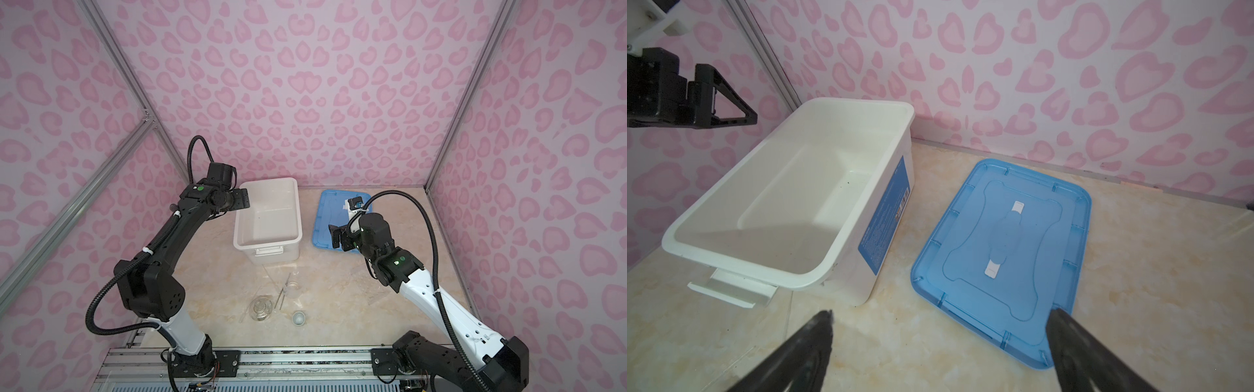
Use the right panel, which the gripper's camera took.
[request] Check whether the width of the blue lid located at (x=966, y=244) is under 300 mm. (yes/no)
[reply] Yes
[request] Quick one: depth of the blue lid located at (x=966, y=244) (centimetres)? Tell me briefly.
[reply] The distance between the lens and the blue lid located at (x=966, y=244) is 40.7 cm.
